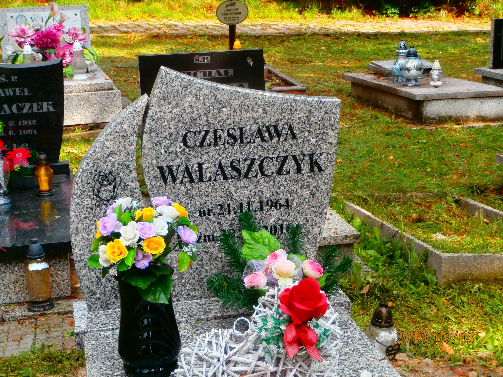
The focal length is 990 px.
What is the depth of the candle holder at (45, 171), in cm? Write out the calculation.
Opposite edges: (44, 153), (44, 196)
Actual size ≈ 20.7 cm
Size in the image = 196 - 153 = 43 px
Distance = focal length × actual size / size in the image = 990 × 20.7 / 43 = 476.6 cm
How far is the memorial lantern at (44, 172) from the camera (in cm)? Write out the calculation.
Opposite edges: (44, 153), (44, 196)
Actual size ≈ 20.9 cm
Size in the image = 196 - 153 = 43 px
Distance = focal length × actual size / size in the image = 990 × 20.9 / 43 = 481.2 cm
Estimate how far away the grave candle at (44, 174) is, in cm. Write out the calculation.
Opposite edges: (44, 153), (44, 196)
Actual size ≈ 20.8 cm
Size in the image = 196 - 153 = 43 px
Distance = focal length × actual size / size in the image = 990 × 20.8 / 43 = 478.9 cm
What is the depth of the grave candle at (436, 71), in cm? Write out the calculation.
Opposite edges: (435, 60), (435, 87)
Actual size ≈ 20.3 cm
Size in the image = 87 - 60 = 27 px
Distance = focal length × actual size / size in the image = 990 × 20.3 / 27 = 744.3 cm
